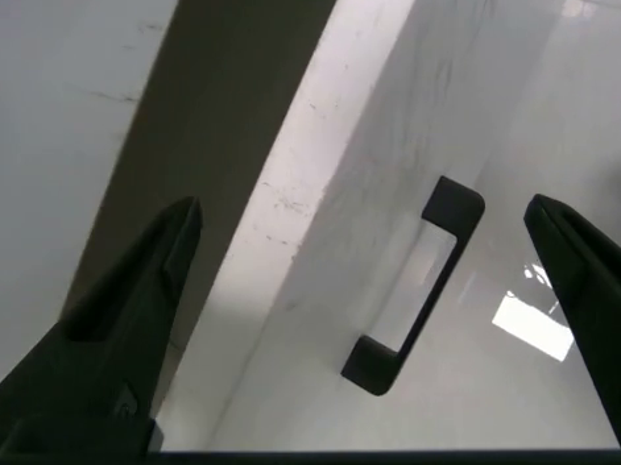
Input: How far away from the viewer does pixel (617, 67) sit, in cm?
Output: around 47.7 cm
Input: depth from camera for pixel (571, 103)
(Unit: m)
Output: around 0.500 m
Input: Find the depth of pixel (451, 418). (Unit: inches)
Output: around 21.5 in
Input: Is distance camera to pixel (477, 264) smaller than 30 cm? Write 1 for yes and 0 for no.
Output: 0
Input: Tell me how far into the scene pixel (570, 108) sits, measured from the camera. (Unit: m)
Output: around 0.500 m
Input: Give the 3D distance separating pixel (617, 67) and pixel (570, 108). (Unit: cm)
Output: around 6.5 cm
